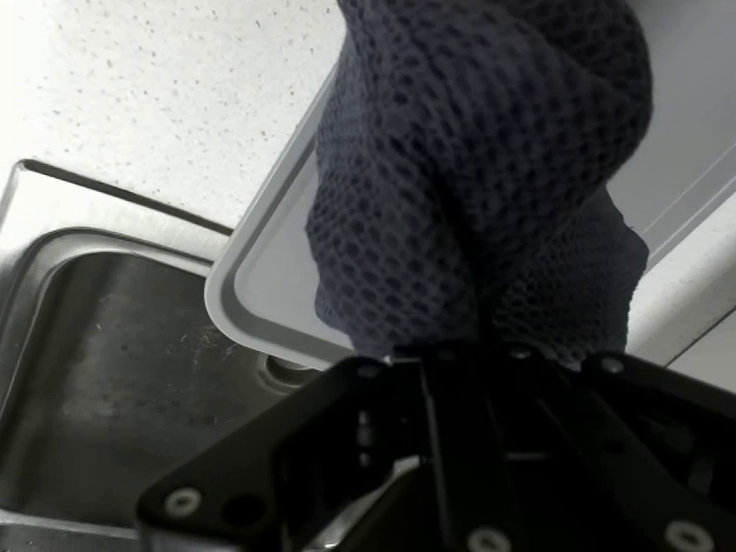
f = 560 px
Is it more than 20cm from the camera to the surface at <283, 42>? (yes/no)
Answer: Yes
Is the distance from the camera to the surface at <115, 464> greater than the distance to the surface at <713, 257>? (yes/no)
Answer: Yes
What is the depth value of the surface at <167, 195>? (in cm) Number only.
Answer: 36.2
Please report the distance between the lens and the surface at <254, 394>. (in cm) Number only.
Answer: 69.1
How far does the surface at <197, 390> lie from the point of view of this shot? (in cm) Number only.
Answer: 66.7
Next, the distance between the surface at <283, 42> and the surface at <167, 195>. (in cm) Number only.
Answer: 12.4
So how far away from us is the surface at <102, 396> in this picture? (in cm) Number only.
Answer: 64.1
